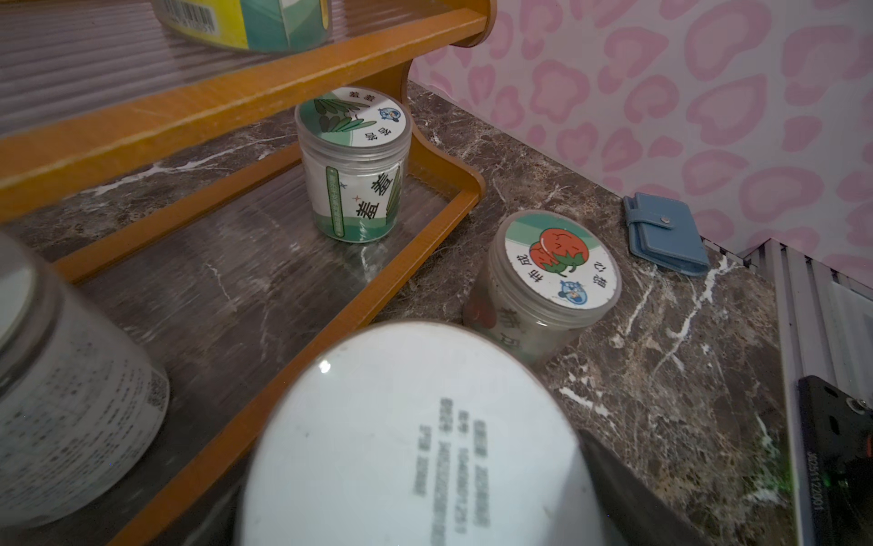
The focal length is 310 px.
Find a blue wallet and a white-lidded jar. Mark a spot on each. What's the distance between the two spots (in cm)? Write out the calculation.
Blue wallet: at (665, 237), depth ~ 34.9 cm
White-lidded jar: at (353, 123), depth ~ 21.1 cm
Offset in the image plane ~ 33.0 cm
Depth offset = 34.9 - 21.1 = 13.8 cm
Straight-line distance = sqrt(offset in the image plane**2 + depth offset**2) = sqrt(33.0**2 + 13.8**2) = 35.8 cm
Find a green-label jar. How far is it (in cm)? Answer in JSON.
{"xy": [547, 287], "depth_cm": 18.3}
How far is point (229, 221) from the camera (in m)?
0.27
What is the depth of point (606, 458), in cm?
8.1
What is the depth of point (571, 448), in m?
0.07
